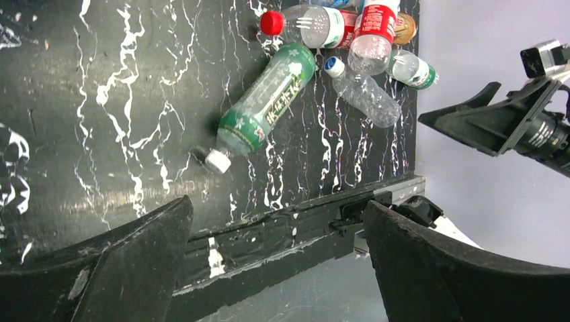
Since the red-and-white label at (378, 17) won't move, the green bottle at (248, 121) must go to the right in the image to meet it.
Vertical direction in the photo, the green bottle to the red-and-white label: up.
